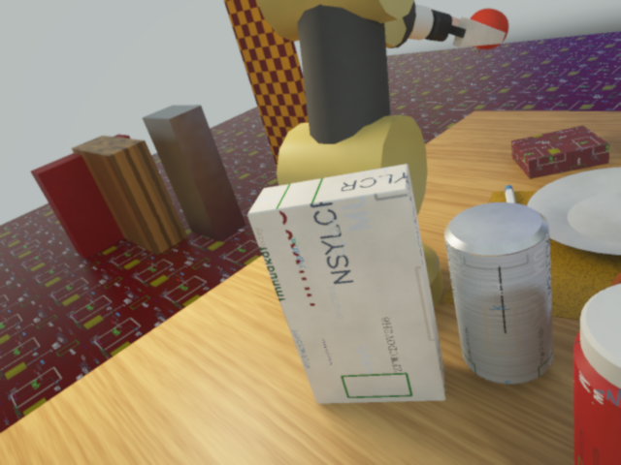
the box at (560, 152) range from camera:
59.4 cm
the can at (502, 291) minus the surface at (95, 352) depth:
-167.8 cm
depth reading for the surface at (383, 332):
33.0 cm
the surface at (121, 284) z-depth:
246.0 cm
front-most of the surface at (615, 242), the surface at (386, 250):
the surface at (386, 250)
